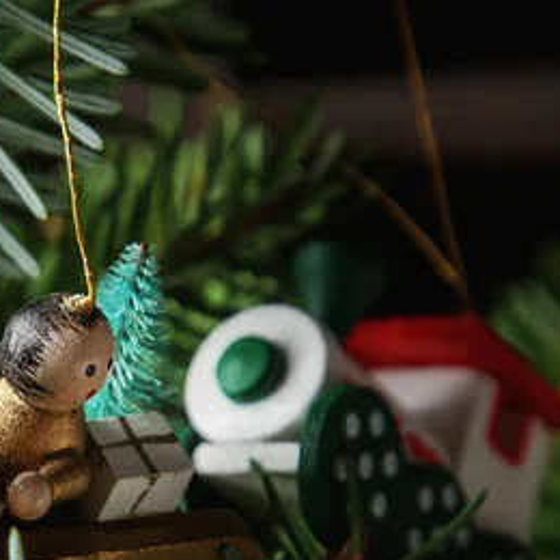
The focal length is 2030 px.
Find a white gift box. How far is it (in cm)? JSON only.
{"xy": [134, 468], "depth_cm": 20.9}
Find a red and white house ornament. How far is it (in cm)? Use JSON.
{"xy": [416, 384], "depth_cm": 25.7}
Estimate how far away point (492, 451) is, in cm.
25.6
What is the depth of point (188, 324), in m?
0.258
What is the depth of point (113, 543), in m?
0.208
